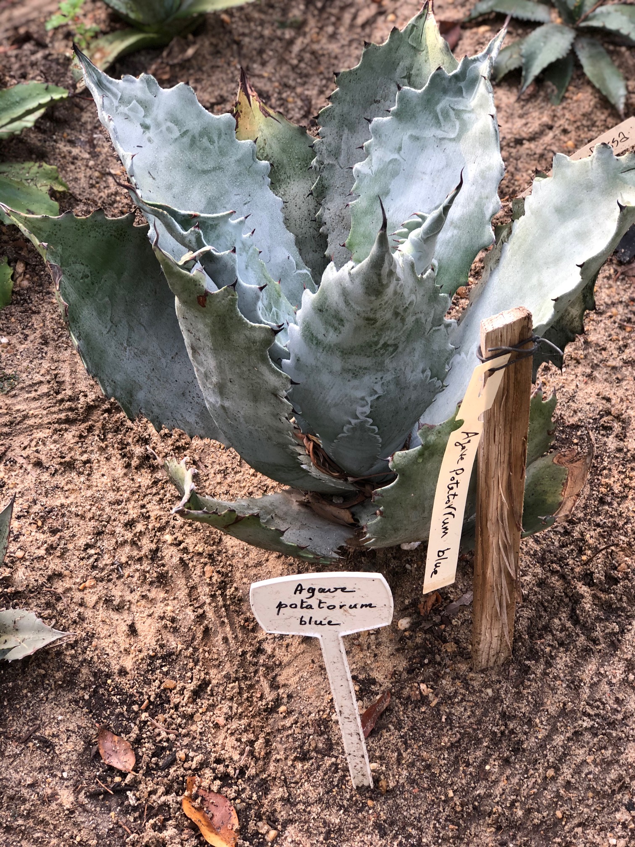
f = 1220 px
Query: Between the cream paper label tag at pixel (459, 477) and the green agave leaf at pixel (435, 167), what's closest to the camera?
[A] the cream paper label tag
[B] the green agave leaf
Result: [A]
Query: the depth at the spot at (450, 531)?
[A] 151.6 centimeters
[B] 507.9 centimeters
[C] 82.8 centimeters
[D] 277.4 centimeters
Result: [C]
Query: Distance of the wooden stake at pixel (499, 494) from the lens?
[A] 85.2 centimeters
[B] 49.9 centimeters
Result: [A]
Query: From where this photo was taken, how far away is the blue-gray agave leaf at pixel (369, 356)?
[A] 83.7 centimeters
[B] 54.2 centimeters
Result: [A]
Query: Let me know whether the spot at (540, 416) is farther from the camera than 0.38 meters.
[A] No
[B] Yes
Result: [B]
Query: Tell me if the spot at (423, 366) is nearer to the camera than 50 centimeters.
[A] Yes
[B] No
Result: [B]
